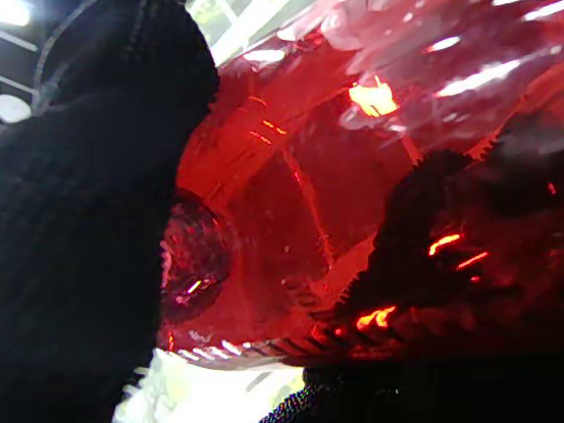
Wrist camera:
Question: The spot at pixel x=250, y=417 further away than the spot at pixel x=216, y=53?
Answer: No.

Question: Tell me how far into the scene the spot at pixel x=219, y=45 sits, measured from the camera. (Unit: inches)
Answer: The depth at the spot at pixel x=219, y=45 is 41.1 inches.

Question: Find the depth of the spot at pixel x=209, y=4. (Unit: inches)
Answer: The estimated depth of the spot at pixel x=209, y=4 from the camera is 41.8 inches.

Question: What's the depth of the spot at pixel x=221, y=388 in this frame (inches)?
Answer: By my estimate, the spot at pixel x=221, y=388 is 32.8 inches from the camera.

Question: is the spot at pixel x=177, y=408 closer than 20 inches to the camera
Answer: No.

